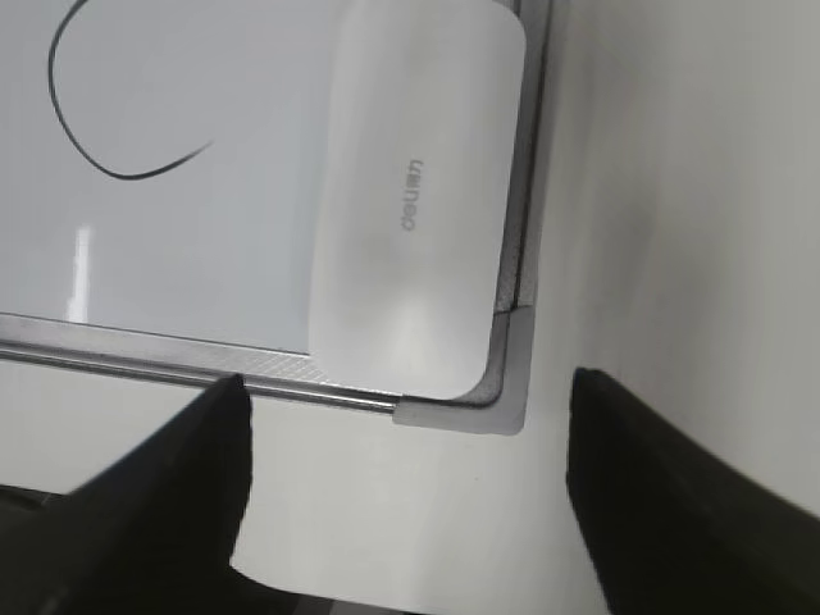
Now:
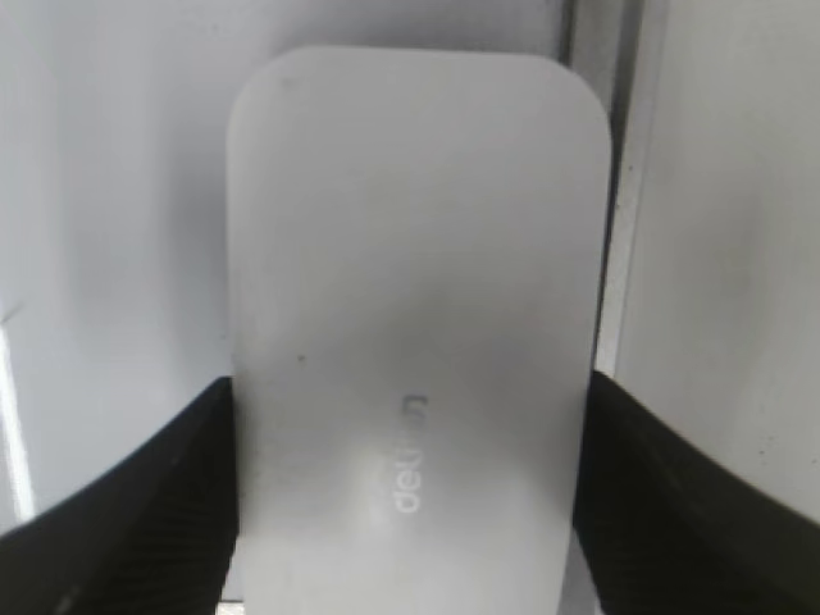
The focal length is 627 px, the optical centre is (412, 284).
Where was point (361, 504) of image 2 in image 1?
[382, 226]
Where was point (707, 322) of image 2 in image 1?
[611, 198]
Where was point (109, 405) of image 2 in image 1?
[246, 211]
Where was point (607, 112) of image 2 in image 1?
[542, 54]
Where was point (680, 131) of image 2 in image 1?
[592, 78]
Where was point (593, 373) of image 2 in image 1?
[522, 185]
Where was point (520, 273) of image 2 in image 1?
[477, 103]
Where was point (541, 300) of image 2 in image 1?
[487, 118]
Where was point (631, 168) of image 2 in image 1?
[559, 92]
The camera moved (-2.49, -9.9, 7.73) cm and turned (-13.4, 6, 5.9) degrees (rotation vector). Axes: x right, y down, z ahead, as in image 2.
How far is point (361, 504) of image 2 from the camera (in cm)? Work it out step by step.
In image 1: (382, 226)
Lens distortion: small
Corrected for the turn = (382, 226) rotated by (13.4, -6, -5.9) degrees = (298, 78)
Parallax in y = 78 - 504 = -426 px
Pixels from centre = 78 - 284 = -206 px
Depth = (focal length * move down - pixels from centre * move ahead) / parallax = (627 * (-9.9) - (-206) * 7.73) / (-426) = (-6207.3 - (-1592.38)) / (-426) = -4614.92 / (-426) = 10.8 cm
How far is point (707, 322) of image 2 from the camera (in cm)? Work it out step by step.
In image 1: (611, 198)
Lens distortion: small
Corrected for the turn = (611, 198) rotated by (13.4, -6, -5.9) degrees = (533, 27)
Parallax in y = 27 - 322 = -295 px
Pixels from centre = 27 - 284 = -257 px
Depth = (focal length * move down - pixels from centre * move ahead) / parallax = (627 * (-9.9) - (-257) * 7.73) / (-295) = (-6207.3 - (-1986.61)) / (-295) = -4220.69 / (-295) = 14.3 cm
